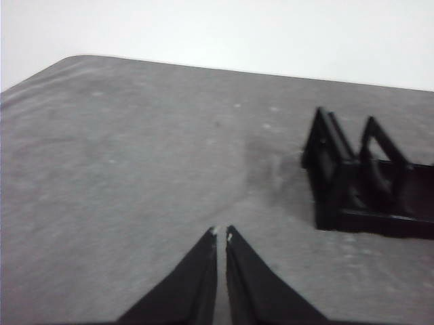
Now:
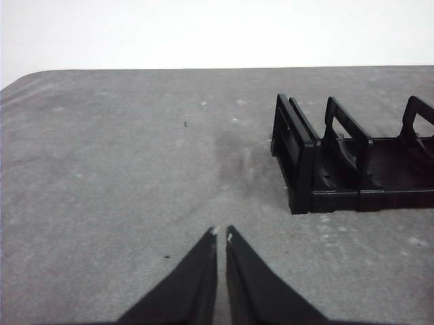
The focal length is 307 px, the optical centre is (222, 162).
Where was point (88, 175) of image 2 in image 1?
[120, 161]
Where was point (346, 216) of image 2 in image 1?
[372, 239]
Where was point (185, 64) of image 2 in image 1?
[222, 65]
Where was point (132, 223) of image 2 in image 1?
[158, 214]
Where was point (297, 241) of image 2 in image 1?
[319, 257]
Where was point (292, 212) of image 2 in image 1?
[318, 227]
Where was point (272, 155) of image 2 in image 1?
[302, 167]
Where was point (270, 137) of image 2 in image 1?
[301, 149]
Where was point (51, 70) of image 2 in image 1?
[94, 55]
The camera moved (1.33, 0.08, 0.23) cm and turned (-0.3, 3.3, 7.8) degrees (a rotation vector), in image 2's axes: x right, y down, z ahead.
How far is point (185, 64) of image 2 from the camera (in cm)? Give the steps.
Match in image 1: (222, 65)
Lens distortion: small
Without the rotation = (222, 65) rotated by (0.3, -3.3, -7.8) degrees = (191, 65)
Shift in x = 191 - 185 = 6 px, too small to triangulate
Depth by eye ≈ 69.8 cm
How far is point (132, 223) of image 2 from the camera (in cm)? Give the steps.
Match in image 1: (158, 214)
Lens distortion: small
Without the rotation = (158, 214) rotated by (0.3, -3.3, -7.8) degrees = (147, 223)
Shift in x = 147 - 132 = 15 px
Pixels from centre = 147 - 222 = -75 px
Depth = (focal length × move right - pixels from centre × move ahead) / shift = (307 × 1.33 - (-75) × 0.23) / 15 = (408.31 - (-17.25)) / 15 = 425.56 / 15 = 28.4 cm
